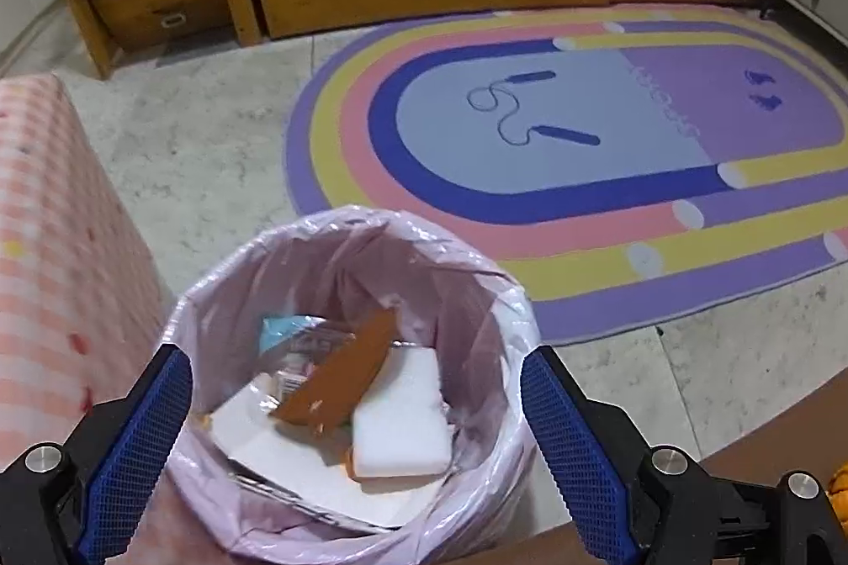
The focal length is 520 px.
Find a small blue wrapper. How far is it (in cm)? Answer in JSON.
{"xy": [282, 329], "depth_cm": 44.4}
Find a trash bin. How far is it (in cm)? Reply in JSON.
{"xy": [214, 313], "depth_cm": 39.5}
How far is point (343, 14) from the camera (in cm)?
123.1
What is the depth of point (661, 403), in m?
0.521
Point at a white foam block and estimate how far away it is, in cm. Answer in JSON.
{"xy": [402, 422], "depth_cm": 36.9}
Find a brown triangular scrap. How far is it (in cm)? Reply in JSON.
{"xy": [339, 381], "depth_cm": 38.0}
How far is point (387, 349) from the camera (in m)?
0.401
